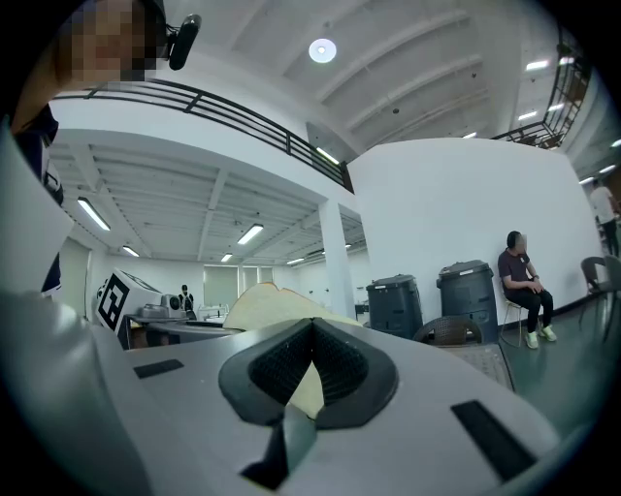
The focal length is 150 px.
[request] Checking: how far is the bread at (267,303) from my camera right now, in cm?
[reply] Roughly 14.8cm from the viewpoint.
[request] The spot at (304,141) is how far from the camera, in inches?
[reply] I'd say 95.8in.
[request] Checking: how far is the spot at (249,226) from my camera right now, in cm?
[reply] Roughly 328.0cm.
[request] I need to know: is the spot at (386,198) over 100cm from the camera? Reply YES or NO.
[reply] YES
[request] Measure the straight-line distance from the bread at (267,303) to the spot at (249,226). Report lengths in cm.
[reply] They're about 347.6cm apart.
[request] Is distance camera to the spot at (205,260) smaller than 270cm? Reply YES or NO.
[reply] NO
